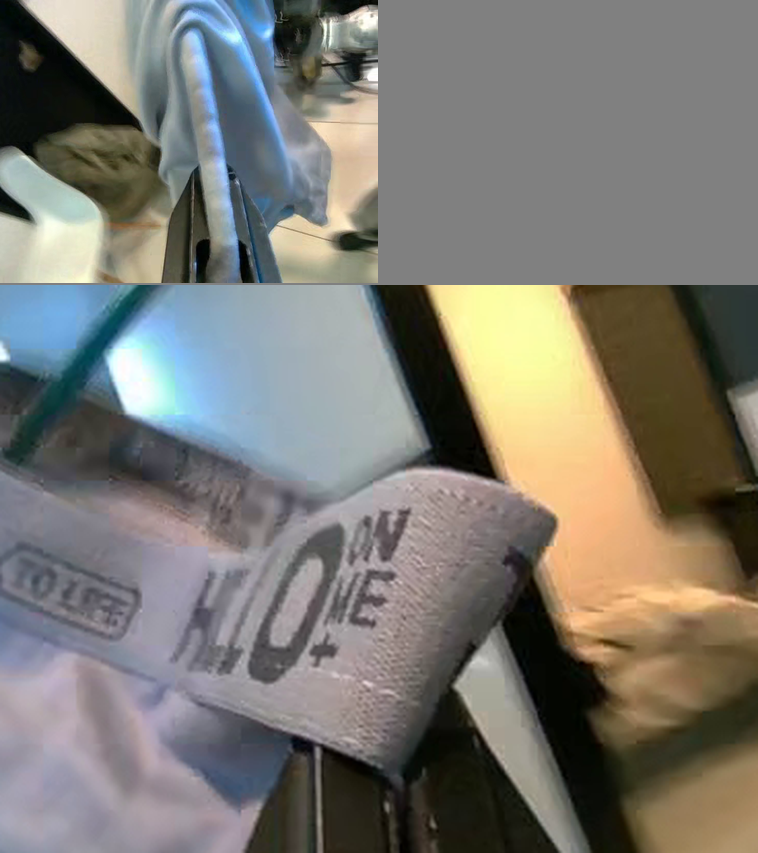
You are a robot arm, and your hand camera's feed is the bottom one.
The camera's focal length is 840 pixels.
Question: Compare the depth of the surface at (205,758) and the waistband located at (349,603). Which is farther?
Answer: The surface at (205,758).

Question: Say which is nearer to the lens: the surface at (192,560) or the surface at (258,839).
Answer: The surface at (258,839).

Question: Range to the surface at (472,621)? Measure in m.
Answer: 0.086 m.

